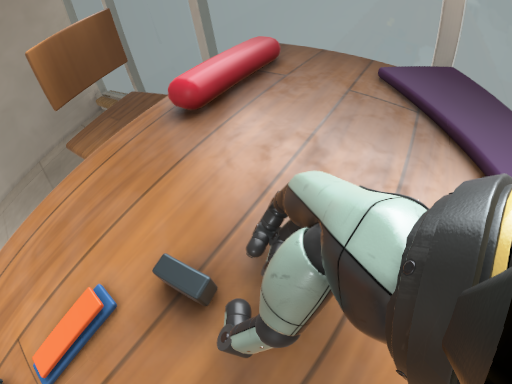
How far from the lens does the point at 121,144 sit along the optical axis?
34.4 centimetres

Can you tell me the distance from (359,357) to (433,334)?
0.482 ft

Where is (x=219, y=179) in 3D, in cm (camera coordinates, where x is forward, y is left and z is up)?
(26.7, 4.0, 1.4)

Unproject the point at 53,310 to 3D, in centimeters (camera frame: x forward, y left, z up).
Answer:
(17.8, 21.2, -12.4)

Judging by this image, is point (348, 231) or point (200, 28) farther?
point (200, 28)

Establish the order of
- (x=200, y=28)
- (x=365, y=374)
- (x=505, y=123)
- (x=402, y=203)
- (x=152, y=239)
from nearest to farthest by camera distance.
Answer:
(x=402, y=203) → (x=365, y=374) → (x=152, y=239) → (x=505, y=123) → (x=200, y=28)

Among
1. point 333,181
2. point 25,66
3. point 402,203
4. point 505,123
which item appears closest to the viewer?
point 402,203

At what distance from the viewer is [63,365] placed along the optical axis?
13.7 cm

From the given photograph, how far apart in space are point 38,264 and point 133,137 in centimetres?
23.4

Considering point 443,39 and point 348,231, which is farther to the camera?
point 443,39

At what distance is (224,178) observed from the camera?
26.7 cm

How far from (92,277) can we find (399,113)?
1.454ft

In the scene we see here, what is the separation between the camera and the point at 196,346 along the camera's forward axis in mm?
159

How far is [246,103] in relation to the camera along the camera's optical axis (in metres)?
0.366

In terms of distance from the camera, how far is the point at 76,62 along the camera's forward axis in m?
0.802

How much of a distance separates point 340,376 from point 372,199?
14.1cm

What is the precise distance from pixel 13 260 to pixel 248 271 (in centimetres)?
33.7

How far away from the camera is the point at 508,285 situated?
10 mm

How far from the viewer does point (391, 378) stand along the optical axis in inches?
4.86

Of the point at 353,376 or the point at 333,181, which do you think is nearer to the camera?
the point at 333,181

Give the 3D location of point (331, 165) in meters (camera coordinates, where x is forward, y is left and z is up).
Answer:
(0.262, -0.082, 0.029)

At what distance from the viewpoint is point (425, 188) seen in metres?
0.225

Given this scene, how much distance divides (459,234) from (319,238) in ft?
0.174
